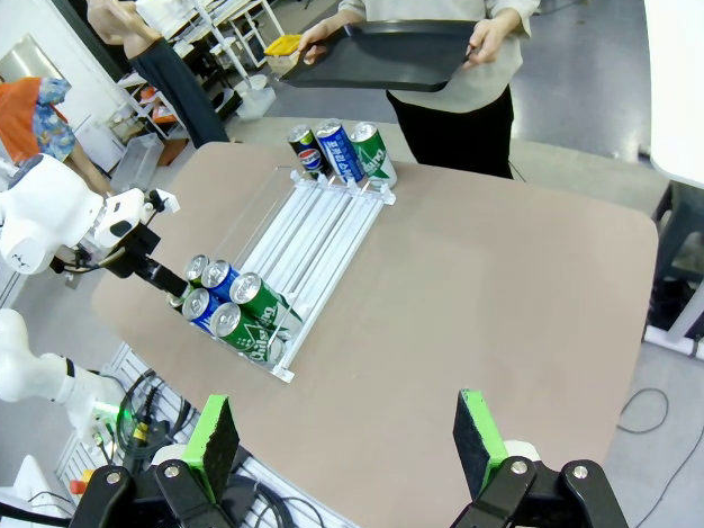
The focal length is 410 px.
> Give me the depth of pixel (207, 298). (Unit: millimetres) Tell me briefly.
The camera is separated from pixel (207, 298) by 580 millimetres.
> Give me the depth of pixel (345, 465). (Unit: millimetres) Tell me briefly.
The camera is separated from pixel (345, 465) by 517 millimetres.
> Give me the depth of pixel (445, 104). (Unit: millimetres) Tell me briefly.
The camera is separated from pixel (445, 104) by 882 millimetres.
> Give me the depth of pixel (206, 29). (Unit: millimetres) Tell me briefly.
The camera is separated from pixel (206, 29) by 2502 millimetres.
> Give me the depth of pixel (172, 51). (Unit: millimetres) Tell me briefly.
The camera is separated from pixel (172, 51) by 2033 millimetres.
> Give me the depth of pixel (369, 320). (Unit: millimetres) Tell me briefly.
The camera is separated from pixel (369, 320) by 628 millimetres.
